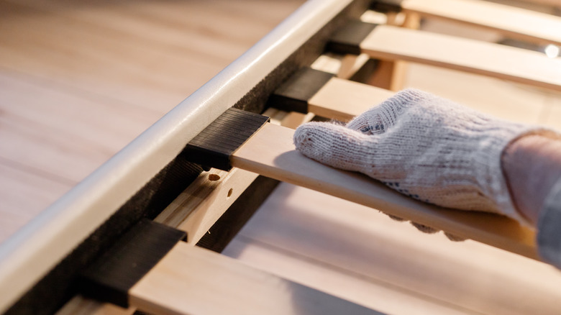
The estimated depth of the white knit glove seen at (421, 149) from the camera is 29.5 in.
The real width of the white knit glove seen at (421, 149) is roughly 3.6 in.
